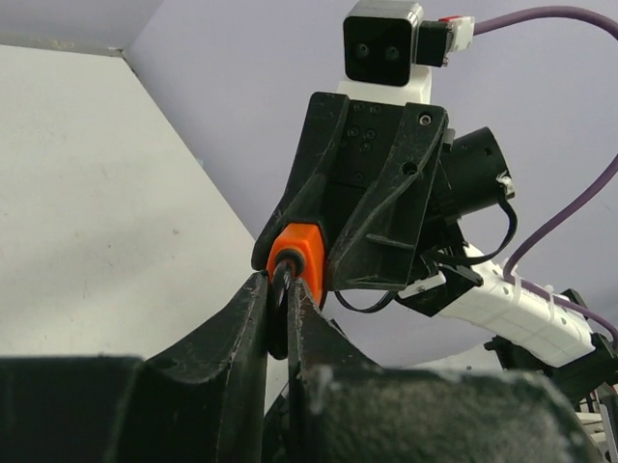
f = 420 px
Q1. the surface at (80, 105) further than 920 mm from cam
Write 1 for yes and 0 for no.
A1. 0

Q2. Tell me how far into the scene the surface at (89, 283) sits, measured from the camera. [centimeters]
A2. Approx. 52.5 cm

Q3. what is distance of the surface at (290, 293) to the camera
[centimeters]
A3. Approx. 12.4 cm

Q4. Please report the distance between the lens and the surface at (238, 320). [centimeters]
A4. Approx. 9.8 cm

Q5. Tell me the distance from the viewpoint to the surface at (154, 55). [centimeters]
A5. Approx. 88.4 cm

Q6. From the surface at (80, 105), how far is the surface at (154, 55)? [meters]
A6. Approx. 0.268 m

